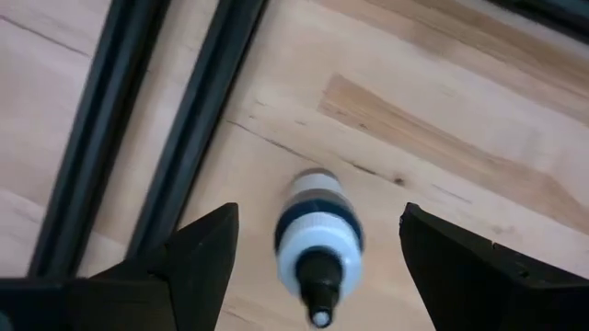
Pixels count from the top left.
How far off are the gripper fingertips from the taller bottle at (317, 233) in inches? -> 0.7
